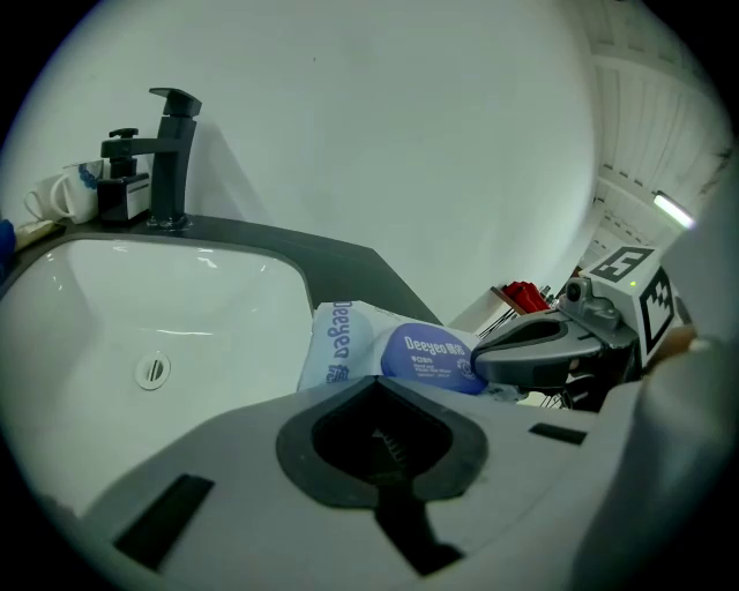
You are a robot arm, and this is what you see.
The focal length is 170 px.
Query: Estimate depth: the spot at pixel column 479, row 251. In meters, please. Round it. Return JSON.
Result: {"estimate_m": 0.62}
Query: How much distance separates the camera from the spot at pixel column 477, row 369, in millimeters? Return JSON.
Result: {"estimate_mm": 135}
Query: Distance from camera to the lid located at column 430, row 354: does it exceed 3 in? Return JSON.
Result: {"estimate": true}
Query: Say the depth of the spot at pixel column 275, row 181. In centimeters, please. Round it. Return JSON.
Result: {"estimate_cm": 24}
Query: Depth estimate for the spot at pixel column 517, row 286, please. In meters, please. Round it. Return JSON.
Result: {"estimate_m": 0.90}
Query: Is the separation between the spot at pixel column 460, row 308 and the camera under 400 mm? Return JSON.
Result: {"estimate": false}
